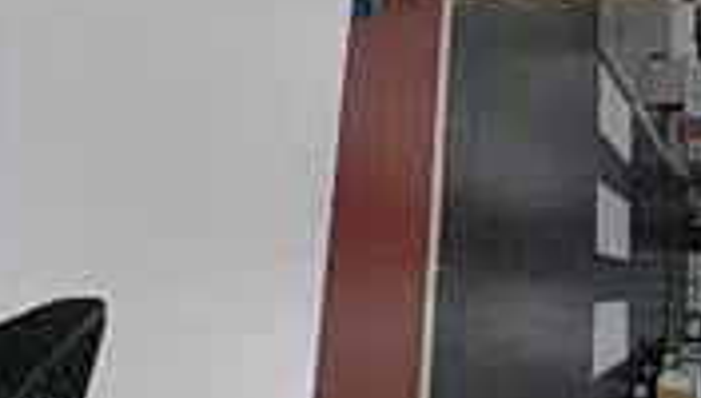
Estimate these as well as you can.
The estimated depth of the point at <129, 157> from the camera is 0.4 m.
The estimated depth of the point at <491, 244> from the camera is 3.9 m.
The estimated depth of the point at <643, 232> from the camera is 9.4 m.
The estimated depth of the point at <181, 61> from the camera is 0.4 m.
The estimated depth of the point at <583, 212> from the camera is 6.1 m.
The estimated depth of the point at <515, 264> from the camera is 4.3 m.
The point at <655, 97> lies at roughly 8.1 m from the camera.
The point at <491, 244> lies at a distance from the point at <643, 232> of about 6.1 m.
